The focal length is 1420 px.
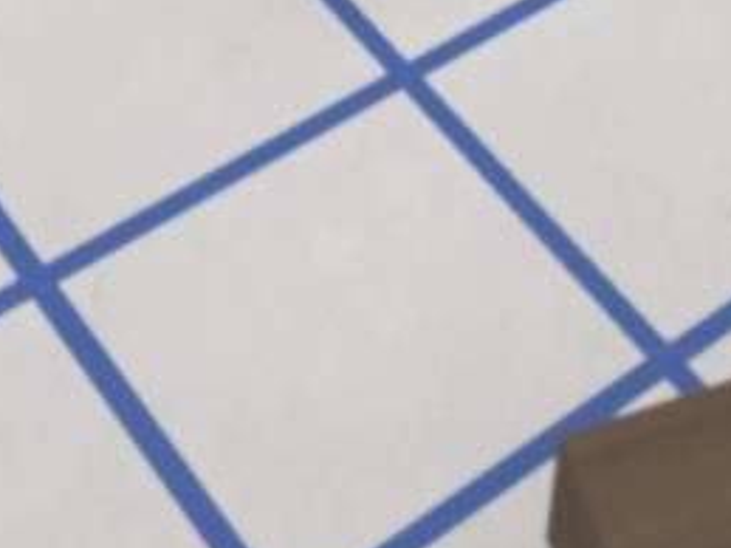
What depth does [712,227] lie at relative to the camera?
0.16 meters

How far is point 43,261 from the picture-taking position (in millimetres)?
164

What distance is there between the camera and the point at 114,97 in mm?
176

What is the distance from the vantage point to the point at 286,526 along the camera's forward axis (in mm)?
146

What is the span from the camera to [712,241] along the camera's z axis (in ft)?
0.53

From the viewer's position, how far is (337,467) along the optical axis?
5.86 inches

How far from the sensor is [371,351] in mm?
156
